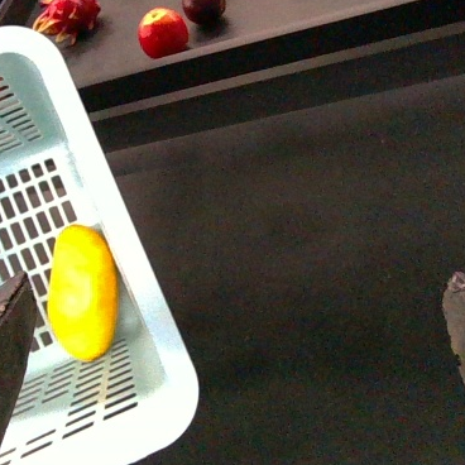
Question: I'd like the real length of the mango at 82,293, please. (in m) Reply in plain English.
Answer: 0.118 m, roughly.

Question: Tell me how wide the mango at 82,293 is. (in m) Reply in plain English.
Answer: Looks like 0.061 m.

